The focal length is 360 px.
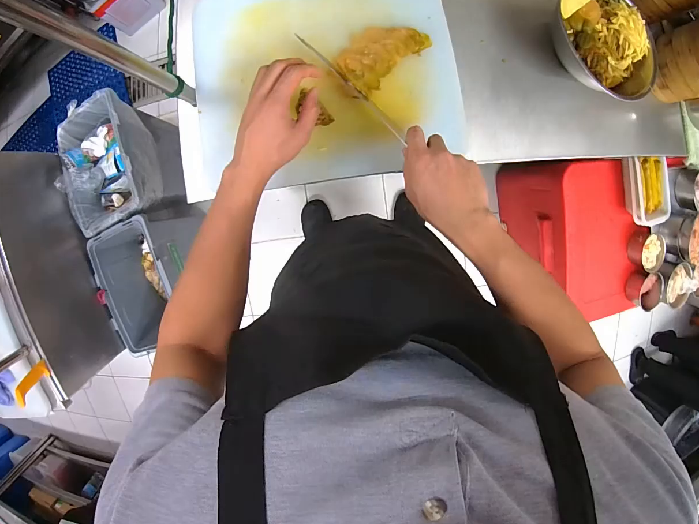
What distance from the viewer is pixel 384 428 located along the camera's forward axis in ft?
0.618

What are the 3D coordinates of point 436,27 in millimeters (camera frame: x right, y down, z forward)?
(129, -349, 435)

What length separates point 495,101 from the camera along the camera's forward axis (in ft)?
1.594

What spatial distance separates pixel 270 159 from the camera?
0.366 metres

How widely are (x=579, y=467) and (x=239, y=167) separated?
1.328 ft

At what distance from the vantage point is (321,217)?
1338 mm

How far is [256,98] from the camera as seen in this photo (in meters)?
0.349

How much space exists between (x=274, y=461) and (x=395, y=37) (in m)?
0.513

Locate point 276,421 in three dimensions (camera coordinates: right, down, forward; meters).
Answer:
(-0.044, 0.096, 0.195)

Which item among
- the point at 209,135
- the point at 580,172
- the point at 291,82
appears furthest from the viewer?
the point at 580,172

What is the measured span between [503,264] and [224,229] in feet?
0.975

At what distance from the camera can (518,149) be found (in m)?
0.499

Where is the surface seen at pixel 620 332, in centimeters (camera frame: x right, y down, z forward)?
(148.6, 41.9, 151.0)

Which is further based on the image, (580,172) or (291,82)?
(580,172)

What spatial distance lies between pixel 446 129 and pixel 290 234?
969 millimetres

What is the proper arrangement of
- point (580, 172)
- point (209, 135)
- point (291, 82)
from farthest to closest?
point (580, 172) > point (209, 135) > point (291, 82)

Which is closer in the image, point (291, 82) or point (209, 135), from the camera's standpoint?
point (291, 82)

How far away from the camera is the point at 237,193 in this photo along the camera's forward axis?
37.0 cm

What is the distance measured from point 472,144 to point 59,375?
3.297ft

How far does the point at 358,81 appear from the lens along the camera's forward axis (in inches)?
17.73

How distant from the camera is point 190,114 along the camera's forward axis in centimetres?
47.0

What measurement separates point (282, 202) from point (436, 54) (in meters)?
0.957
